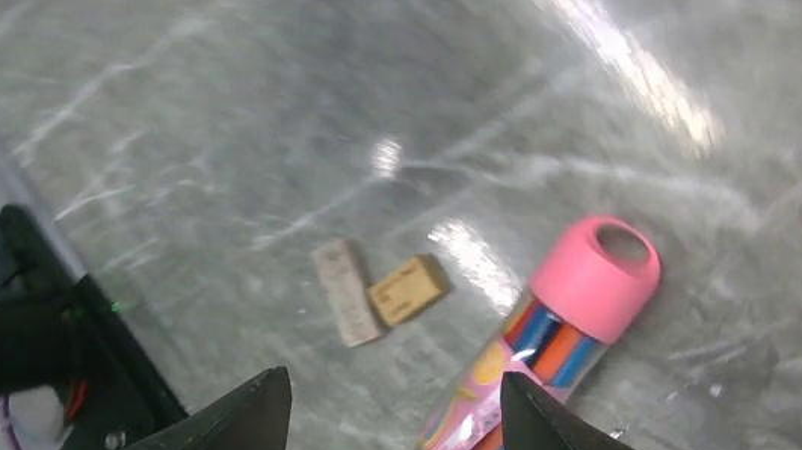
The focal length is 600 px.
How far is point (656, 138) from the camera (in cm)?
24.4
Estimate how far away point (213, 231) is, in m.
0.353
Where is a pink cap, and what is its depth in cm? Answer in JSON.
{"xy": [598, 290], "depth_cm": 22.2}
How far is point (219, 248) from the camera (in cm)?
35.2
